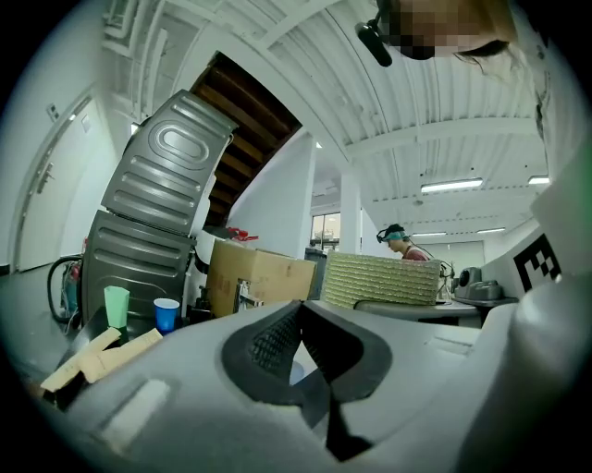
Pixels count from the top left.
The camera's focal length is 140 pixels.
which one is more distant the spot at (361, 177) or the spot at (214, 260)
the spot at (361, 177)
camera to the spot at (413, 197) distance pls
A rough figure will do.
about 266 centimeters
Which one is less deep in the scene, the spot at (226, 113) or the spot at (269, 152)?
the spot at (226, 113)
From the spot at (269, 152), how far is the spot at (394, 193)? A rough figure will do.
about 277 centimeters
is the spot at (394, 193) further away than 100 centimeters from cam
yes
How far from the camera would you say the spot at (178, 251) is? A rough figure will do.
about 56 centimeters
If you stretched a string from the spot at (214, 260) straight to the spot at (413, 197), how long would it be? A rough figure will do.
about 383 centimeters
